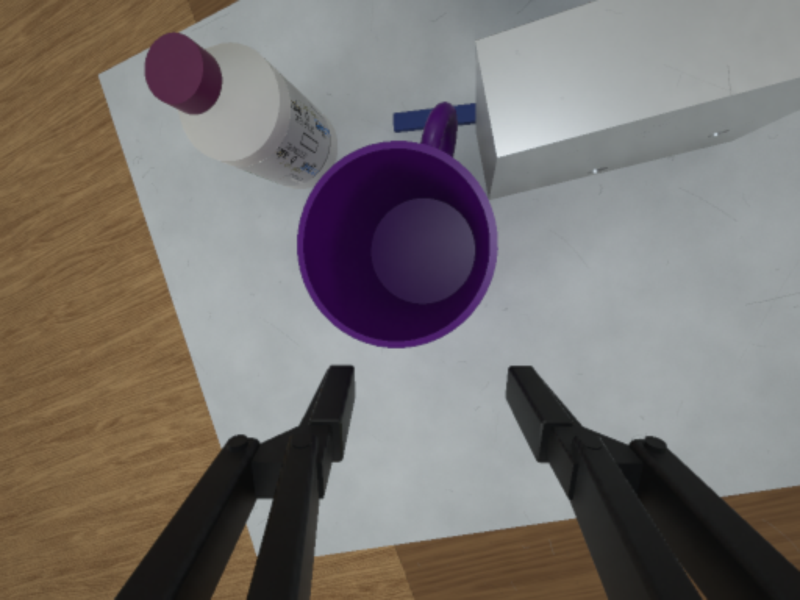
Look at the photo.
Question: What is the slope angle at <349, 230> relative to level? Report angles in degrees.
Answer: approximately 85°

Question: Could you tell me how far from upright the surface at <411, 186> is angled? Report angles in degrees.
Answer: approximately 5°

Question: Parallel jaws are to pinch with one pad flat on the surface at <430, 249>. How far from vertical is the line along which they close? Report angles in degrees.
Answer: approximately 0°

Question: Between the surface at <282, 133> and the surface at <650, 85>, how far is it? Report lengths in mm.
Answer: approximately 173 millimeters

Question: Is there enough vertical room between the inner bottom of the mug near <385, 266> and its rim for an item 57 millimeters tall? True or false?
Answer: true

